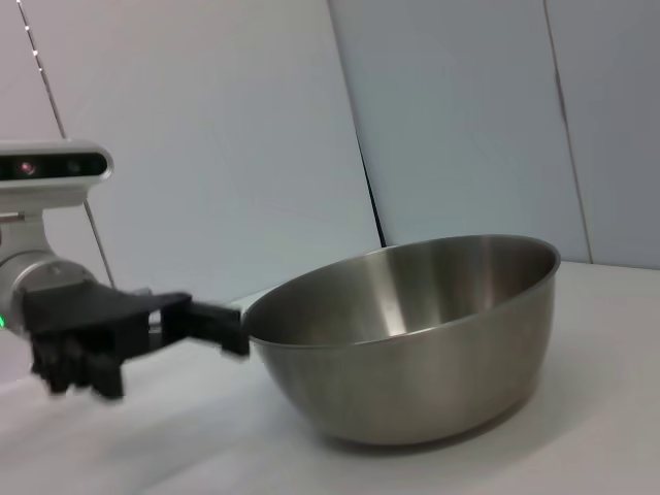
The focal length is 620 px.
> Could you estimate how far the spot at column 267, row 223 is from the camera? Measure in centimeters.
I'd estimate 91 cm.
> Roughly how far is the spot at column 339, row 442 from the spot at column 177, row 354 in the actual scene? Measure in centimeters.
approx 35 cm
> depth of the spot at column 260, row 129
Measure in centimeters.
It's roughly 90 cm from the lens.
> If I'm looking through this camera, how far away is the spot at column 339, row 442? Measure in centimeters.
It's 42 cm away.
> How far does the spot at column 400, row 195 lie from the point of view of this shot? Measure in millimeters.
It's roughly 937 mm from the lens.
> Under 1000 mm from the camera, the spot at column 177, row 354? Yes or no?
yes
